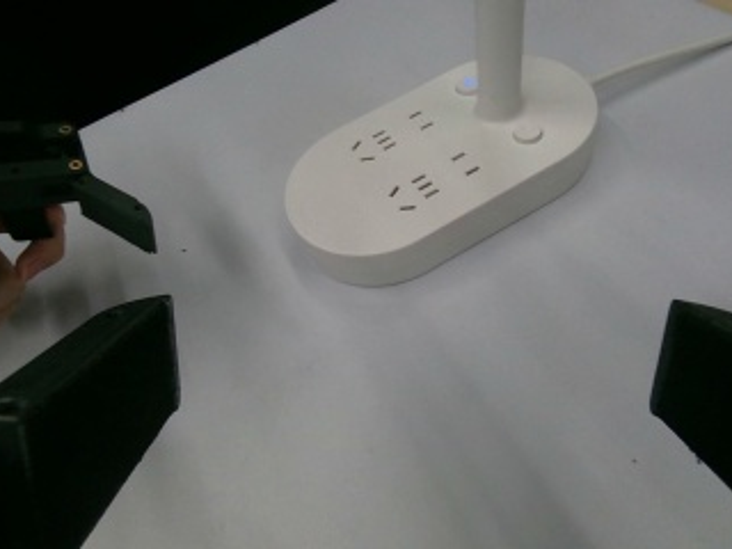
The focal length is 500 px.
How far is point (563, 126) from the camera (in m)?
0.252
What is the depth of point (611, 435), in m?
0.198
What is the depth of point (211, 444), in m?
0.235
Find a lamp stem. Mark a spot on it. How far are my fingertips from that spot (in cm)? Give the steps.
Where the fingertips would meet: at (402, 312), depth ≈ 11.2 cm
Lamp stem: at (497, 58), depth ≈ 23.6 cm
Forward = object depth - fingertip depth = 23.6 - 11.2 = 12.4 cm
Right of the fingertips ≈ 5.6 cm
Down from the fingertips ≈ -11.2 cm
Total distance = sqrt(forward^2 + right^2 + down^2) = sqrt(12.4^2 + 5.6^2 + (-11.2)^2) = 17.6 cm
